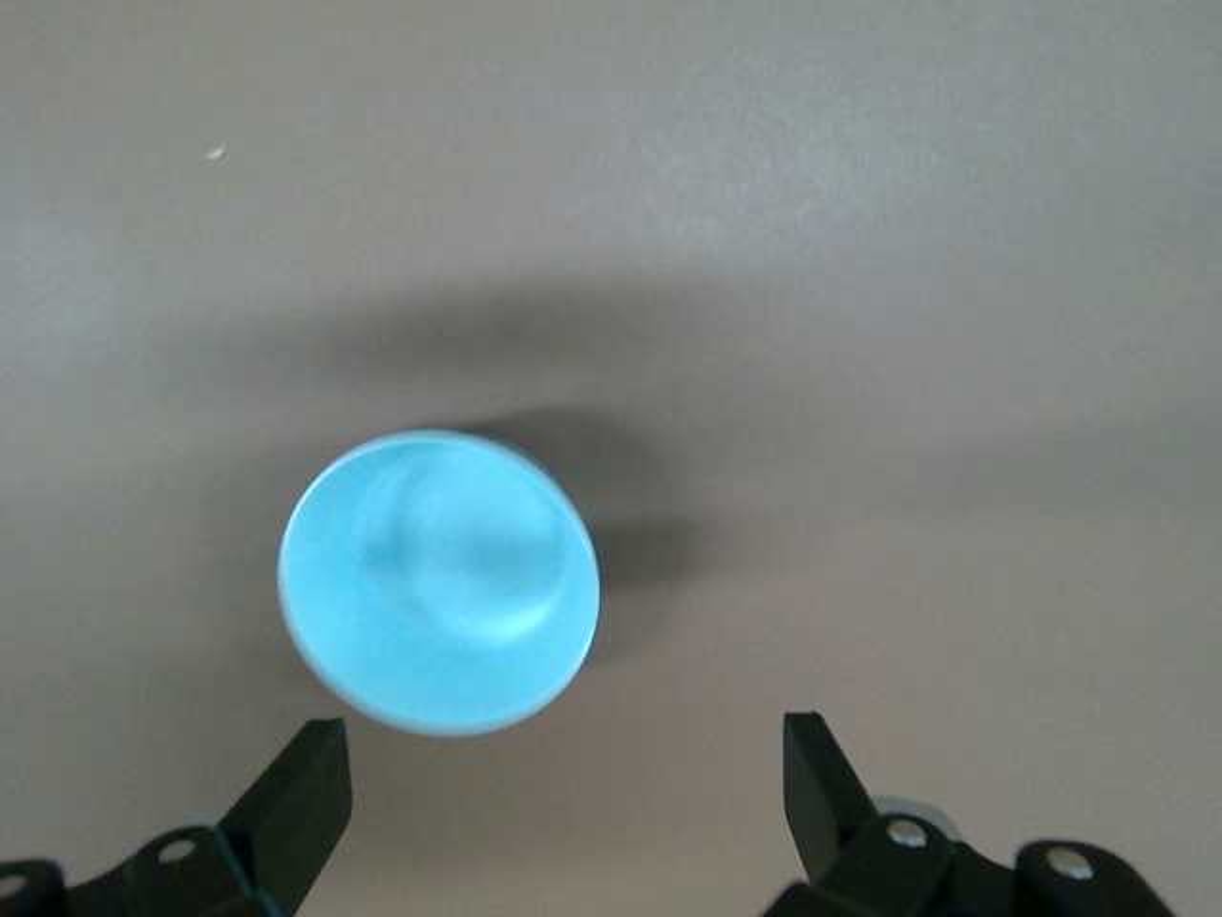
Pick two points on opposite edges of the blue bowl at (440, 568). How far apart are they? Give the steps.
Actual span ~ 12.2 cm
Edge pixels: (279, 583), (598, 583)
Span in the image = 598 - 279 = 319 px
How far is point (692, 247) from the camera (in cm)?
27.8
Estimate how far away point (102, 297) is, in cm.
29.5
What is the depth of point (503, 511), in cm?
30.9
